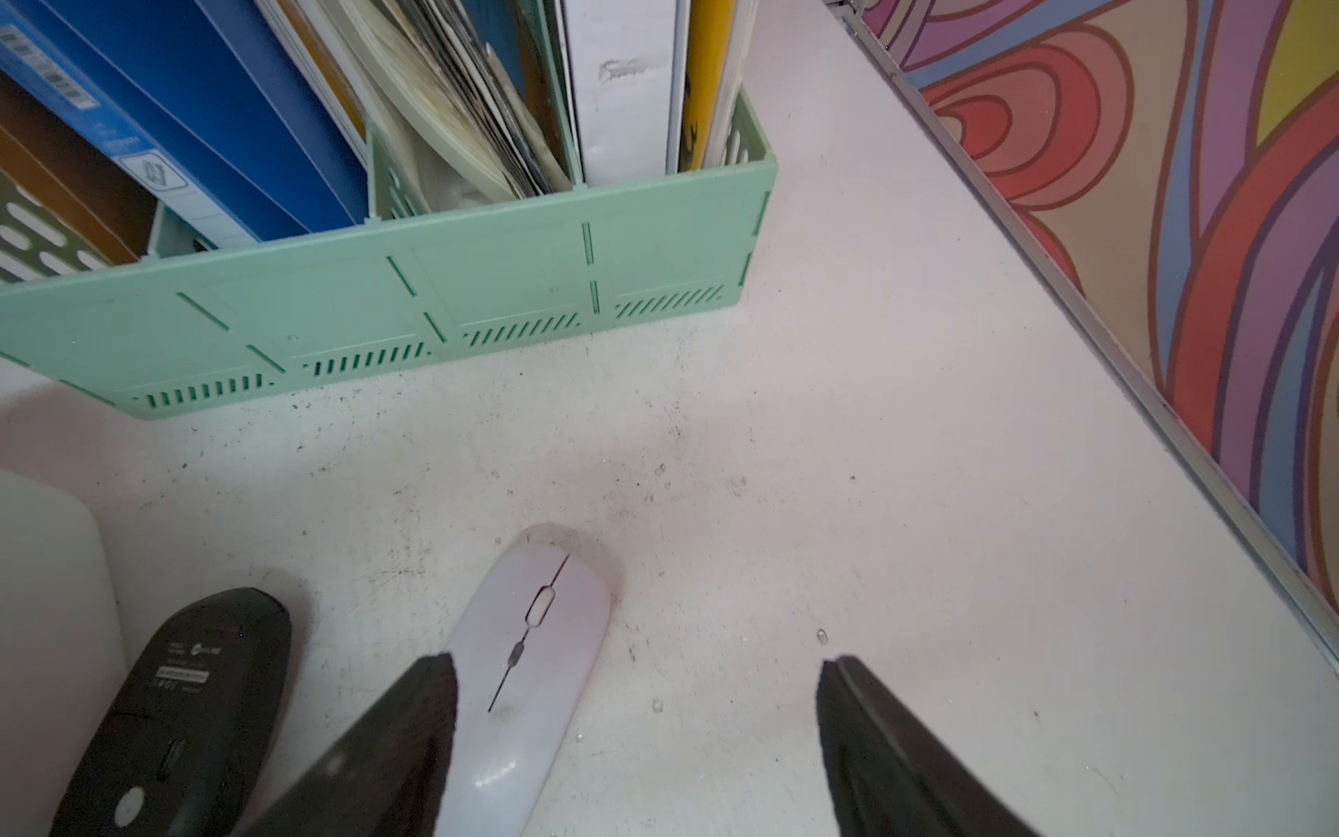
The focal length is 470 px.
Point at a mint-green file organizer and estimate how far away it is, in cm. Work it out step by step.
Pixel: (169, 335)
Endpoints: (370, 166), (409, 367)
Size in the image = sqrt((409 - 370)**2 + (367 - 166)**2) = 205 px
Actual size ~ 9.4 cm
Depth = focal length * actual size / size in the image = 470 * 9.4 / 205 = 21.6 cm
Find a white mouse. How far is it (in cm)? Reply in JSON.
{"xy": [532, 626], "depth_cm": 19.0}
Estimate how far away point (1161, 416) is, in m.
0.300
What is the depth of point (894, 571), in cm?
22.1
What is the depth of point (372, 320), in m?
0.221
